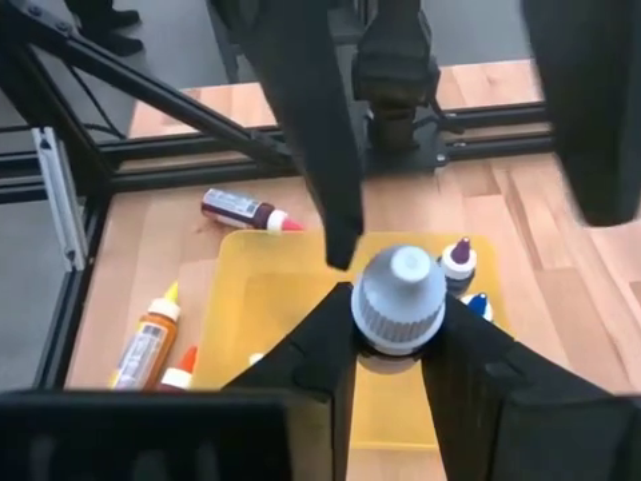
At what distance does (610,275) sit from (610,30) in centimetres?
45.4

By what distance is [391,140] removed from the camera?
1.671ft

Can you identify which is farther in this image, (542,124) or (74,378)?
(542,124)

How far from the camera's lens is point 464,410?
74mm

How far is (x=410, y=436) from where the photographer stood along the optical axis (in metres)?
0.37

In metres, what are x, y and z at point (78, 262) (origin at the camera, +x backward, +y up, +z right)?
(-0.489, -0.024, -0.264)

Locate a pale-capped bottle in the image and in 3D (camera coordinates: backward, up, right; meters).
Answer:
(397, 301), at (-0.073, -0.010, 0.013)

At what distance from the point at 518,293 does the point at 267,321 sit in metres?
0.26

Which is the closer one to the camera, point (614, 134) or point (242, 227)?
point (614, 134)

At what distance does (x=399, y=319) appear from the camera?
0.07 meters

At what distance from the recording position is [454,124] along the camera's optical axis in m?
0.55

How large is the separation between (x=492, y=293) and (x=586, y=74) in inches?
15.36

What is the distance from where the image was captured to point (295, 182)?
53.6 cm

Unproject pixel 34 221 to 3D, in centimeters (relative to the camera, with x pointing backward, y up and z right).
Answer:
(-156.5, 6.8, -99.7)

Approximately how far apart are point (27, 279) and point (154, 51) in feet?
4.20

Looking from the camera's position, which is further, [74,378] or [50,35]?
[74,378]

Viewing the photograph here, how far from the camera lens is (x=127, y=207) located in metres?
0.54

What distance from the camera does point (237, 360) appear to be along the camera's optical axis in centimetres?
41.5
